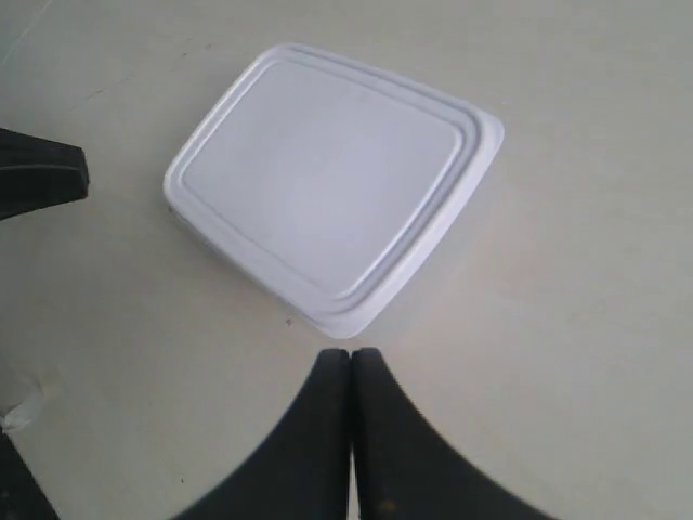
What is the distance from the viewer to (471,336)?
0.28 metres

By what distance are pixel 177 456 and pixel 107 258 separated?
18.9 centimetres

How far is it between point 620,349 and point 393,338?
112 mm

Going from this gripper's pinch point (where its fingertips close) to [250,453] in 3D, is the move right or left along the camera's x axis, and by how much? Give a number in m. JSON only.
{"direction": "left", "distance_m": 0.056}

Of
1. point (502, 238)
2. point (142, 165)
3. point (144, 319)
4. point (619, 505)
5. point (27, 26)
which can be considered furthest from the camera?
point (27, 26)

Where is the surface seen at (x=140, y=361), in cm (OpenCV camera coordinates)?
(-14.4, 8.6, 37.8)

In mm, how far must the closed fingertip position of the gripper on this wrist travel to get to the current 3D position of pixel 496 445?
164

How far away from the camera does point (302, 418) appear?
8.6 centimetres

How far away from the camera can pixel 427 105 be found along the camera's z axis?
275 mm

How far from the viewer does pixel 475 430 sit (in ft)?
0.85

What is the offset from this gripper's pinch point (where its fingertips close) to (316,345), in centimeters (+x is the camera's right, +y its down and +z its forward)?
(-1.8, 3.0, 20.0)

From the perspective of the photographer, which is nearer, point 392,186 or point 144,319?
point 392,186

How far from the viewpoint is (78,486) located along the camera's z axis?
0.35m

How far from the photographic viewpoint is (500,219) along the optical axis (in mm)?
305

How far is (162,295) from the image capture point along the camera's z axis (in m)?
0.40

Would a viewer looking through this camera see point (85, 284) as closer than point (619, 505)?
No

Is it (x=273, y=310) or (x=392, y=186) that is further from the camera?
(x=273, y=310)

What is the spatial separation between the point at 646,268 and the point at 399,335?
12.8 cm

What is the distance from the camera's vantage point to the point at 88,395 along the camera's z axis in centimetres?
38.6

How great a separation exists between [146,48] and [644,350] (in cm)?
53.9

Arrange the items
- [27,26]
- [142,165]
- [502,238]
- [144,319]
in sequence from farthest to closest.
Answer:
1. [27,26]
2. [142,165]
3. [144,319]
4. [502,238]

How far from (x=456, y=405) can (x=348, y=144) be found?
146 mm

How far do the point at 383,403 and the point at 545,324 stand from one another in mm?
202

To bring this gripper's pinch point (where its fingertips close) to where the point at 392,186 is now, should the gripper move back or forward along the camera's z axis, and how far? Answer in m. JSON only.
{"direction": "forward", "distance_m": 0.141}

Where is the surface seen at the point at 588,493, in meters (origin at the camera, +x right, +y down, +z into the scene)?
(0.104, 0.109, 0.231)

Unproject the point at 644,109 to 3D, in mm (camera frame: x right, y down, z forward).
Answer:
(166, -72, 299)

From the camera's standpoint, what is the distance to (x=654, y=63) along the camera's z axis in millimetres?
310
